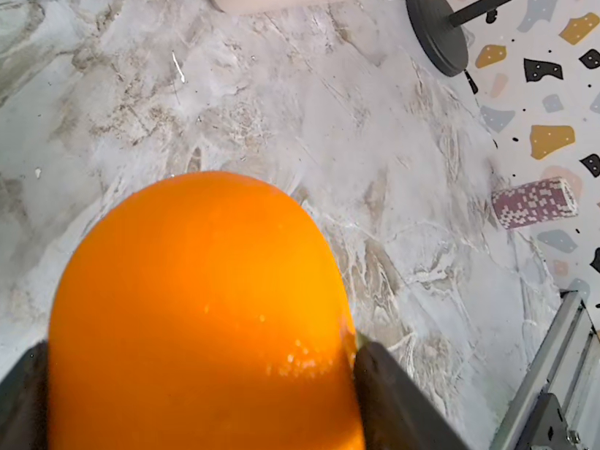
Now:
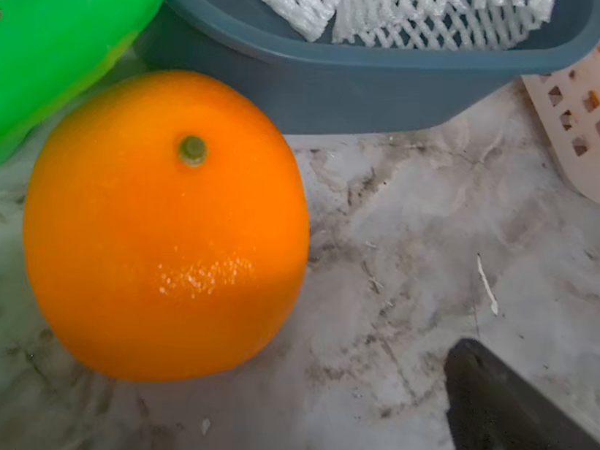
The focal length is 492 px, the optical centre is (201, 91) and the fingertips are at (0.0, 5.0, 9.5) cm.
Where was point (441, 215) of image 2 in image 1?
[151, 30]
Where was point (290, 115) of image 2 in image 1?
out of view
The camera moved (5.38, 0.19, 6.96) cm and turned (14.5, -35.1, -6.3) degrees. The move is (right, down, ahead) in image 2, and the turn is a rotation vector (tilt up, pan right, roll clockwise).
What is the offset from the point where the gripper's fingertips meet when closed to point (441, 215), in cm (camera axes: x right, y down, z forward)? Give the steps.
Match in image 1: (151, 30)
Lens distortion: small, but non-square pixels can throw off triangulation
Depth ~ 18.0 cm
Right of the camera ~ 8.8 cm
Down from the camera ~ 4.2 cm
From the fingertips = (right, down, depth) - fingertips = (8.8, 4.2, 18.0) - (0.0, 5.0, 9.5) = (8.8, -0.8, 8.5) cm
Between the fingers? no
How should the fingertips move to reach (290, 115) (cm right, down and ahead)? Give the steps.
Match in image 1: out of view, so can't triangulate
Depth ~ 16.1 cm
Right of the camera = (x - centre x) * depth / focal length = (290 - 201) * 16.1 / 492 = 2.9 cm
Down from the camera = (y - centre y) * depth / focal length = (115 - 91) * 16.1 / 492 = 0.8 cm
From the fingertips = (right, down, depth) - fingertips = (2.9, 0.8, 16.1) - (0.0, 5.0, 9.5) = (2.9, -4.2, 6.6) cm
Between the fingers? no
